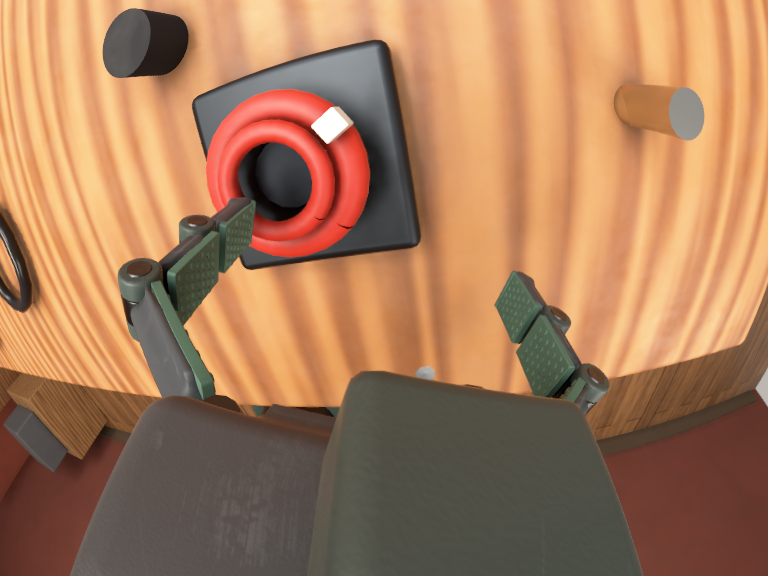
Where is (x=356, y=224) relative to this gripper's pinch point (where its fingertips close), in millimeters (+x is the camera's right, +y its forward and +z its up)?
(-18, 46, 25)

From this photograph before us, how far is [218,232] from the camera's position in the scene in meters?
0.13

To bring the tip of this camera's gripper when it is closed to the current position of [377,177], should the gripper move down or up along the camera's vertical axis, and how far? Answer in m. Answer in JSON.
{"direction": "up", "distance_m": 0.051}

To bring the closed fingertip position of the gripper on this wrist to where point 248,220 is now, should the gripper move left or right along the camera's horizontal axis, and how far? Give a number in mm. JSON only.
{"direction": "left", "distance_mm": 66}

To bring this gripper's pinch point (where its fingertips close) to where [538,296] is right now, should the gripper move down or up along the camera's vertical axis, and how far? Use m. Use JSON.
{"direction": "down", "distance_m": 0.021}

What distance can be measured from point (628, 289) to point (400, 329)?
0.707 ft

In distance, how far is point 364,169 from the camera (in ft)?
0.55

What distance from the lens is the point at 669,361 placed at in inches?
11.48

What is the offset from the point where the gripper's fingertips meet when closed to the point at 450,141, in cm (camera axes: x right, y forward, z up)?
(4.5, 3.8, 8.1)

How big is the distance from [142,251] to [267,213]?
0.17 metres

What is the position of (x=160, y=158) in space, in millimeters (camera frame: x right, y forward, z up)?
(-189, 228, 110)

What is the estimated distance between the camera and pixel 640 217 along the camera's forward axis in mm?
216

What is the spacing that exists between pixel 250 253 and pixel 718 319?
19.49 inches

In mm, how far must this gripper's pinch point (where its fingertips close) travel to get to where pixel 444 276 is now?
104

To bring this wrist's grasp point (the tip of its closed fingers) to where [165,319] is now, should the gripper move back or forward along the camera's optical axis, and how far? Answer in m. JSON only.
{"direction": "back", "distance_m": 0.094}

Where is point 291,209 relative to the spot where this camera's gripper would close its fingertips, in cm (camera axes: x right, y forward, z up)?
(-6.2, 4.4, 3.6)

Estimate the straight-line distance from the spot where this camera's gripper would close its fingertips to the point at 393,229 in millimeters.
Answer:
51

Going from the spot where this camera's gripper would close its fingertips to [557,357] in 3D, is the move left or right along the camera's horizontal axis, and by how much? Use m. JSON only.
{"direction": "right", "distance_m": 0.069}

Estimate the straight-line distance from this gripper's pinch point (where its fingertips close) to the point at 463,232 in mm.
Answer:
96

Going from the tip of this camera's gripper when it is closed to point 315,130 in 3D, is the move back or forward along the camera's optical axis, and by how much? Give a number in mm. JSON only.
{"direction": "back", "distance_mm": 29}
